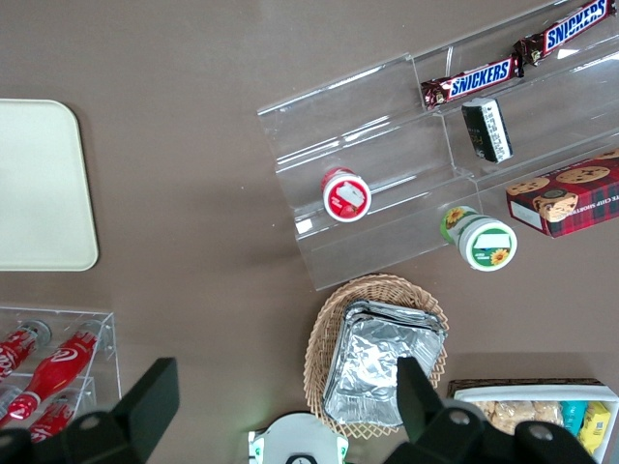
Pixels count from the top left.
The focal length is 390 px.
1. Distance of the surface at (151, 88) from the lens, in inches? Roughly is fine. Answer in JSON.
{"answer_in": 21}
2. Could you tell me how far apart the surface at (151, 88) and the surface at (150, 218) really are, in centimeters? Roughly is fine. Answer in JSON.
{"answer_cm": 19}
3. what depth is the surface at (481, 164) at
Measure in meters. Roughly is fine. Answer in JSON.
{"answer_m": 0.56}
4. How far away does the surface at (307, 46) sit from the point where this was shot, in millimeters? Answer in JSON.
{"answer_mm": 518}
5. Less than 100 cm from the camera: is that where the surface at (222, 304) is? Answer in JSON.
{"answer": true}
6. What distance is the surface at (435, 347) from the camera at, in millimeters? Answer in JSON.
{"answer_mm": 580}
